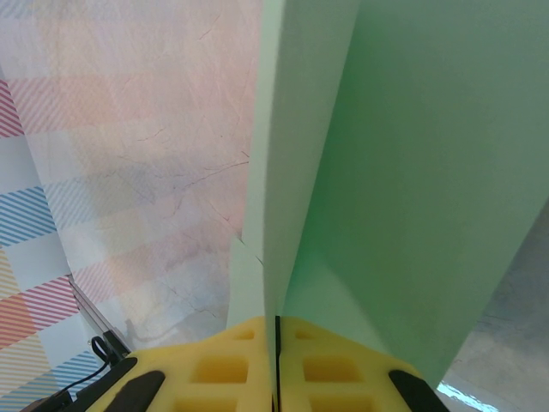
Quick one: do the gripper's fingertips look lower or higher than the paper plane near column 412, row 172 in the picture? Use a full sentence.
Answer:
The gripper's fingertips are lower in the picture.
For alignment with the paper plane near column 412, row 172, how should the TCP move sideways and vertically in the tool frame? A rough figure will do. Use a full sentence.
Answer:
The horizontal and vertical correction to target the paper plane near column 412, row 172 is 35 millimeters to the right and 42 millimeters up.
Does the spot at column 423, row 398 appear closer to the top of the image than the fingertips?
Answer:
No.
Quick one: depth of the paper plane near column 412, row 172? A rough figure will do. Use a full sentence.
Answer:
The image puts the paper plane near column 412, row 172 at a depth of 87 millimeters.
